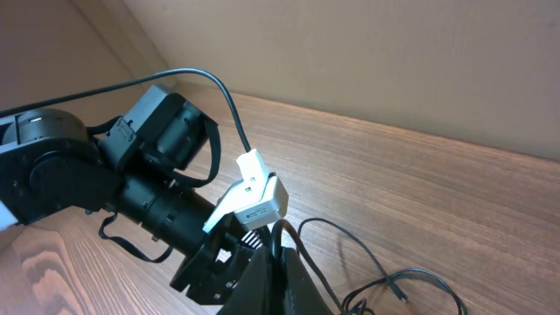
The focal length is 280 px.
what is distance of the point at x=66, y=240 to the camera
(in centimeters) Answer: Roughly 66.3 cm.
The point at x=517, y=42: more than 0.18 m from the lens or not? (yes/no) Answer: Yes.
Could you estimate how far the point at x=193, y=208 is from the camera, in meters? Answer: Roughly 0.260 m.
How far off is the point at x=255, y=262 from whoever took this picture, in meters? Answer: Roughly 0.080 m.
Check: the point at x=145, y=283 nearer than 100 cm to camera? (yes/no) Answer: Yes.
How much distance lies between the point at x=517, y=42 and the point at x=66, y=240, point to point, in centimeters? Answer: Roughly 91.4 cm.
